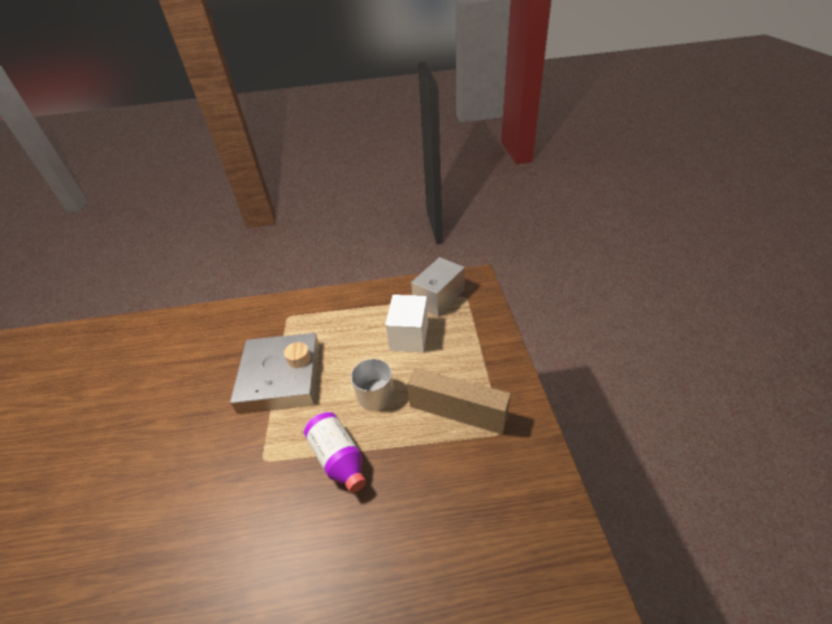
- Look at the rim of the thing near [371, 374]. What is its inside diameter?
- 7.5cm
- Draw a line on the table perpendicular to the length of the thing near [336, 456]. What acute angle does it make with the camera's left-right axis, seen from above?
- 31°
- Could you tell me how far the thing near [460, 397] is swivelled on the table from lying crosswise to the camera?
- 22°
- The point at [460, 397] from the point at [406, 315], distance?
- 22.9cm
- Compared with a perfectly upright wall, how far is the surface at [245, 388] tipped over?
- 90°
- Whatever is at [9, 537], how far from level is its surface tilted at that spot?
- 0°
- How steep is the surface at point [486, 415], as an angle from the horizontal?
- 90°
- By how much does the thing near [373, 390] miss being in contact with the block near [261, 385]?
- 8.5cm
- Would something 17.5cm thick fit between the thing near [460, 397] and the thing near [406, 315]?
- no
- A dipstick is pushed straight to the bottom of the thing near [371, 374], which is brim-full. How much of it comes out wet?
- 6.3cm
